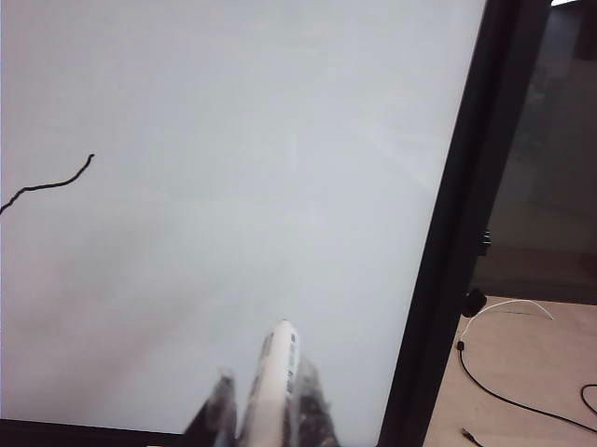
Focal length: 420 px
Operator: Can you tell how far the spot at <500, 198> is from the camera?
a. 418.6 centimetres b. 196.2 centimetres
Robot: b
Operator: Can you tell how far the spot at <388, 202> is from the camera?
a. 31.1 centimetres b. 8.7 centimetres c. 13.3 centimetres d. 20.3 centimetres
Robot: a
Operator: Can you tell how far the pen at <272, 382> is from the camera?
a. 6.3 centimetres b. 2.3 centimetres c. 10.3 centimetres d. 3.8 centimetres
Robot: c
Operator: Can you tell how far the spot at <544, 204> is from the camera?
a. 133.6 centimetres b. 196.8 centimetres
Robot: b
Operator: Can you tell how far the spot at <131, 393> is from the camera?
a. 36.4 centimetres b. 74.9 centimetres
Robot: a
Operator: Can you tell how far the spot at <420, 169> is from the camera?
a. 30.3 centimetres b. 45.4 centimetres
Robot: a
